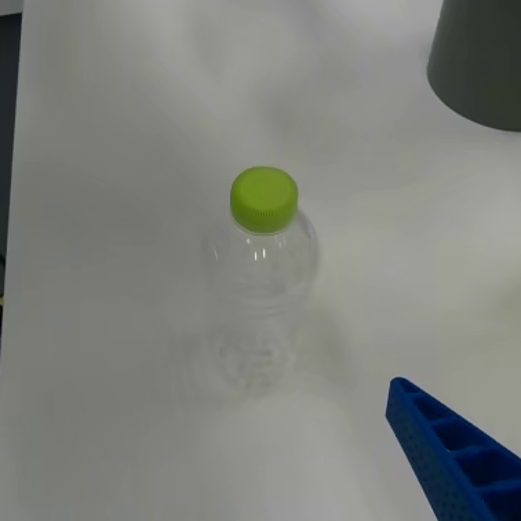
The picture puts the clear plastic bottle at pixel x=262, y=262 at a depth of 26 cm.
